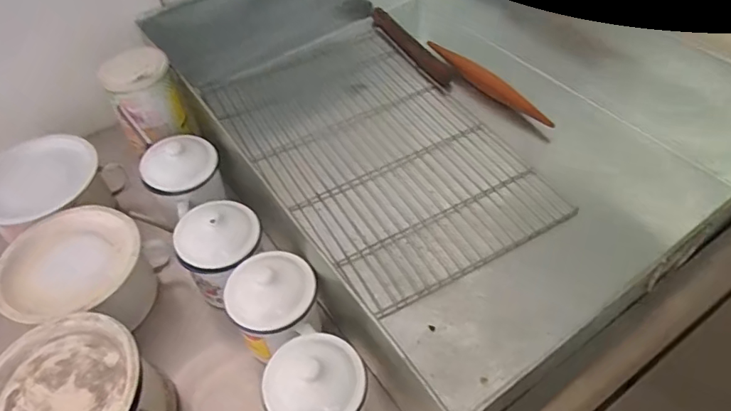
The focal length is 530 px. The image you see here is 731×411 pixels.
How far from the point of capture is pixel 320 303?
0.681 metres

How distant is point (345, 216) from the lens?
0.815m

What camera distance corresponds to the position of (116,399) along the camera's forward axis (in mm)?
525

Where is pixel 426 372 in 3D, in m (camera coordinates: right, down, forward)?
(0.074, 0.202, 0.639)

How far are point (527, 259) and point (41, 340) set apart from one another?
1.980 ft

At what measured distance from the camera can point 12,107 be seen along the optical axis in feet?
2.993

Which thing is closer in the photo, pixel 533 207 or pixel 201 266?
pixel 201 266

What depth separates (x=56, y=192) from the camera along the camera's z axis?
80.5 cm

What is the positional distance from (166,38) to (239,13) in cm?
17.4

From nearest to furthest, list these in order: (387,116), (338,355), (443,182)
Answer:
(338,355), (443,182), (387,116)

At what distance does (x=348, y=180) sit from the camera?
86.7 centimetres

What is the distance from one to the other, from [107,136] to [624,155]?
0.944 m

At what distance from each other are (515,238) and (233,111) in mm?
559

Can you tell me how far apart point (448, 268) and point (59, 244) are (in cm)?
53.0

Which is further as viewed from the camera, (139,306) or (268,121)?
(268,121)

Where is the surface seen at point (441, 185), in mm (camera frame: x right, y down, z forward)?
(122, -31, 841)

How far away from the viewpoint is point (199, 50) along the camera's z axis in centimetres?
100.4

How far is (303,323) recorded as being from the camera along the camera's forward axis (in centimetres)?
60.0

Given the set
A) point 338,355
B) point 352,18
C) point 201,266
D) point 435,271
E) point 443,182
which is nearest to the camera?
point 338,355

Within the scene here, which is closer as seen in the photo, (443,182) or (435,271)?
(435,271)

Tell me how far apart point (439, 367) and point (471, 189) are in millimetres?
302

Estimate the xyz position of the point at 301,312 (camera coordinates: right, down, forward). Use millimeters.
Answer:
(-72, 121, 595)

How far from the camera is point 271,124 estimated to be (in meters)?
0.971
